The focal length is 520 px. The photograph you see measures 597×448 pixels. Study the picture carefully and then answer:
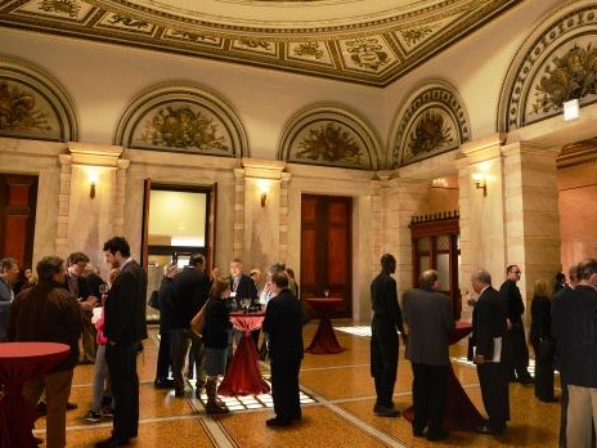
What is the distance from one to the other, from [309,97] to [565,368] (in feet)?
37.4

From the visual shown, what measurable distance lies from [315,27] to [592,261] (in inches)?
362

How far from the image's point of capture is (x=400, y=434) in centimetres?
485

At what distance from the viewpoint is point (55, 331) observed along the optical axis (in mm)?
4385

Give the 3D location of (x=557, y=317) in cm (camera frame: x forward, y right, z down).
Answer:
(371, 190, 68)

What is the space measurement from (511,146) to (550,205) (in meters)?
1.39

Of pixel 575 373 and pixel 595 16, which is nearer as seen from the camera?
pixel 575 373

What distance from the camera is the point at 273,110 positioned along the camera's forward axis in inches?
537

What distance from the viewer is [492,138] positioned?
33.7 ft

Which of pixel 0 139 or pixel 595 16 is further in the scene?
pixel 0 139

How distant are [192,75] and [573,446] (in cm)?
1172

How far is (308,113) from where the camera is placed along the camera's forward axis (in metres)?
14.0

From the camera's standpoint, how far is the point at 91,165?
11925 mm

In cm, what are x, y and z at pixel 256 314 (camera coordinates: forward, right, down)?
(647, -49, 110)

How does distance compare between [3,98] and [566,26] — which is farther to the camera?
[3,98]

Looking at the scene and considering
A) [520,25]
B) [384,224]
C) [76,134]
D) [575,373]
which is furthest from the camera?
[384,224]

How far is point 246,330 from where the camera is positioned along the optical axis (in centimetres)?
652

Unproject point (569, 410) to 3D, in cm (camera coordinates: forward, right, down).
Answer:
(364, 194, 133)

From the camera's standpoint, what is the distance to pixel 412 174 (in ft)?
44.2

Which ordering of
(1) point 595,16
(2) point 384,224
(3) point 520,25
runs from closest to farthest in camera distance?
(1) point 595,16 < (3) point 520,25 < (2) point 384,224

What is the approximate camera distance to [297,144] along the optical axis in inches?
548

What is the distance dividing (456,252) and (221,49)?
7595 millimetres

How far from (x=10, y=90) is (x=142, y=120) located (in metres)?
2.73
